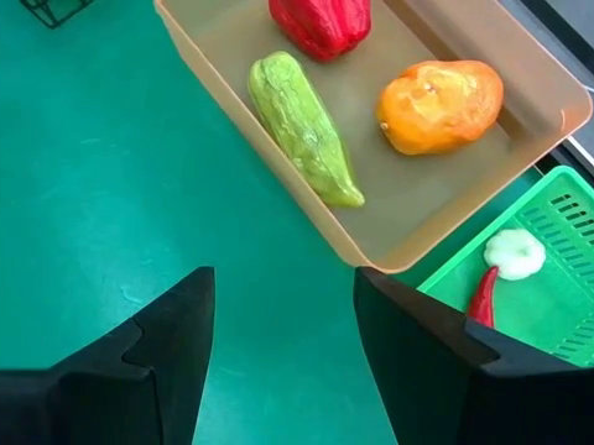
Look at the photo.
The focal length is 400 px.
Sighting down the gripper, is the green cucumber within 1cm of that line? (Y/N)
N.

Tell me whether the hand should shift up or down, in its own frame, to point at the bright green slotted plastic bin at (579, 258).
Down.

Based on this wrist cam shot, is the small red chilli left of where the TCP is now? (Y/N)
N.

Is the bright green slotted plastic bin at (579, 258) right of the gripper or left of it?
Right.

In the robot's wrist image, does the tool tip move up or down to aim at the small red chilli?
Down.

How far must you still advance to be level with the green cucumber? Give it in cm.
17.5cm.

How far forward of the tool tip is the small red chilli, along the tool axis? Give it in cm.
14.5cm.

